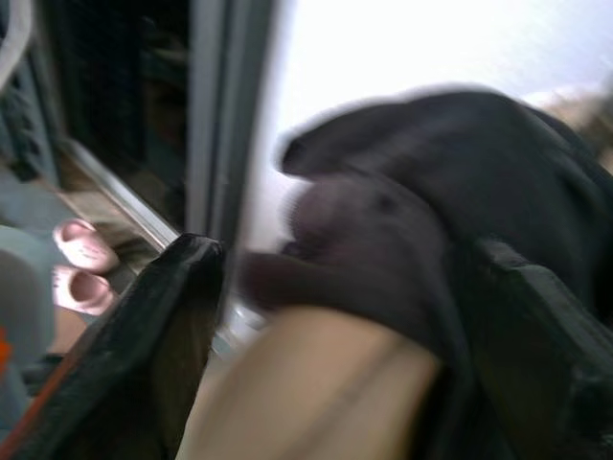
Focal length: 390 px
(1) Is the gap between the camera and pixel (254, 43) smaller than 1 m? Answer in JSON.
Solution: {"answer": true}
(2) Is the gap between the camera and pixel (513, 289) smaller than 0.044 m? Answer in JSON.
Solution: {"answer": false}
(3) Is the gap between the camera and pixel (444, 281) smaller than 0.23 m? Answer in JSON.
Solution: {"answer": true}
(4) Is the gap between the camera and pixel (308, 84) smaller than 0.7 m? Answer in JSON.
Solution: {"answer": true}
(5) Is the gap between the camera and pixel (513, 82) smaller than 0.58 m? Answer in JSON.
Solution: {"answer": true}
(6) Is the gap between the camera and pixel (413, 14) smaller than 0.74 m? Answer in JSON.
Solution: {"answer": true}
